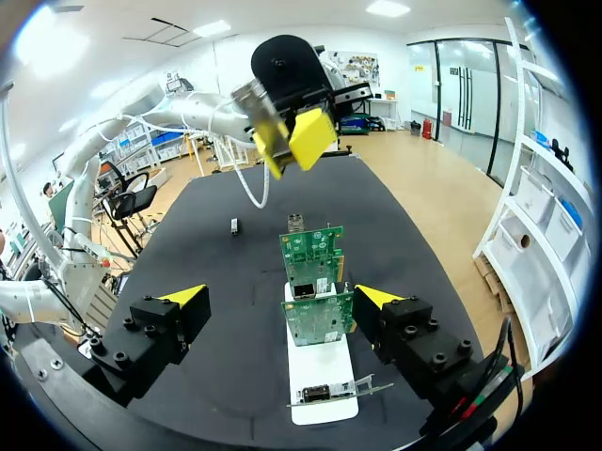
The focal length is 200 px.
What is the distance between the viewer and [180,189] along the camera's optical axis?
2494 mm

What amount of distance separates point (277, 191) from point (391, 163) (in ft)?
7.652

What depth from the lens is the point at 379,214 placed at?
42.5cm

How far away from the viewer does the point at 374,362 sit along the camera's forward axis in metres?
0.191

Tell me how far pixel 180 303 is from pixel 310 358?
0.692 feet

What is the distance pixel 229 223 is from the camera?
1.560 ft

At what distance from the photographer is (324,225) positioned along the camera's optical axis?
1.392ft

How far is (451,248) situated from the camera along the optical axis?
113.0 cm

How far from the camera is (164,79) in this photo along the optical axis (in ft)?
8.797

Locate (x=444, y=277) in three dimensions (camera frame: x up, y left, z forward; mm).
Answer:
(-105, -279, 262)

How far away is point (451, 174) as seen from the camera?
6.491 ft

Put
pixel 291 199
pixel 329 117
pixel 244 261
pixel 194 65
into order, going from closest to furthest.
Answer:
pixel 329 117 < pixel 244 261 < pixel 291 199 < pixel 194 65

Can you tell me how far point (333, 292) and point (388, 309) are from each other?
0.226m

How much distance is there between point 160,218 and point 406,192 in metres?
2.715

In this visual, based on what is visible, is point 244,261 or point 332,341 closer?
point 332,341

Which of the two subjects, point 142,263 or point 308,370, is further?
point 142,263

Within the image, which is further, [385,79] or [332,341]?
[385,79]

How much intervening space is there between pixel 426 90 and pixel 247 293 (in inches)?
198.19

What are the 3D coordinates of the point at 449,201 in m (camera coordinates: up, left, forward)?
(0.182, -1.665, 1.552)

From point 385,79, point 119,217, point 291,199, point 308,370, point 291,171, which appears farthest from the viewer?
point 385,79

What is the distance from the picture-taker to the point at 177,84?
2636 mm

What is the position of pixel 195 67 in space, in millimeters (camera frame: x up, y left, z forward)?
(2881, 1757, 2619)

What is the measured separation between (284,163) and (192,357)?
0.976 feet
